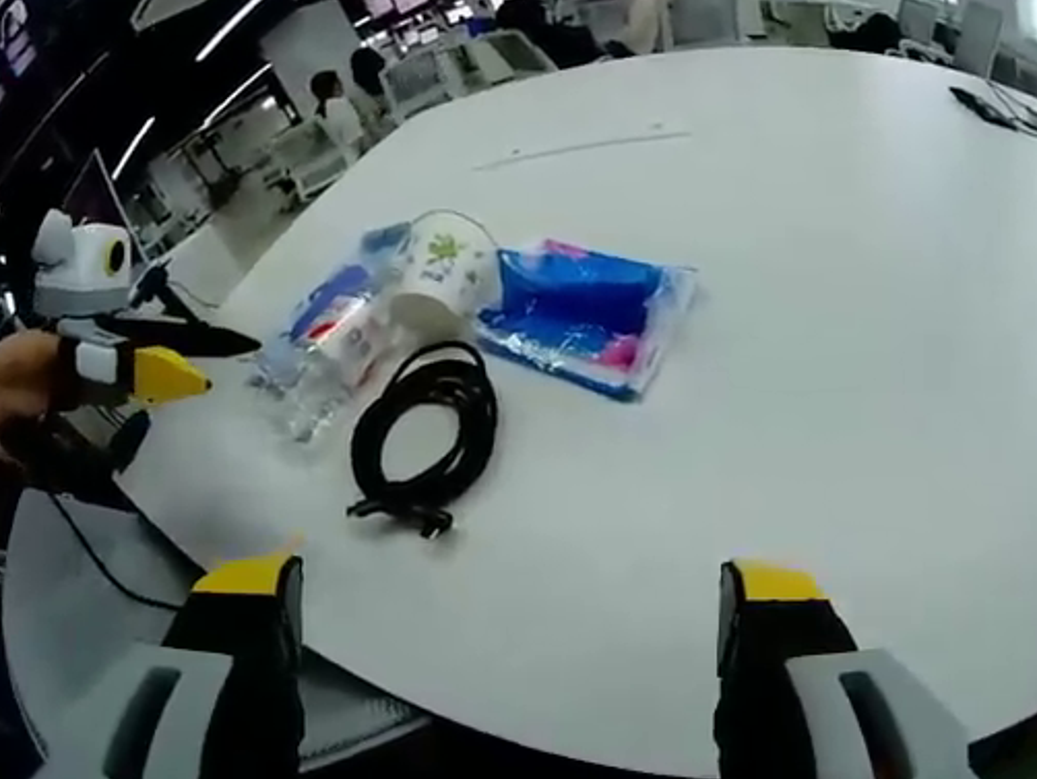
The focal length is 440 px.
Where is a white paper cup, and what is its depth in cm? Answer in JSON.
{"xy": [451, 261], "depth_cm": 31.3}
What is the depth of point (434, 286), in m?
0.300
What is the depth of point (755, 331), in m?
0.230
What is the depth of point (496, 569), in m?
0.198
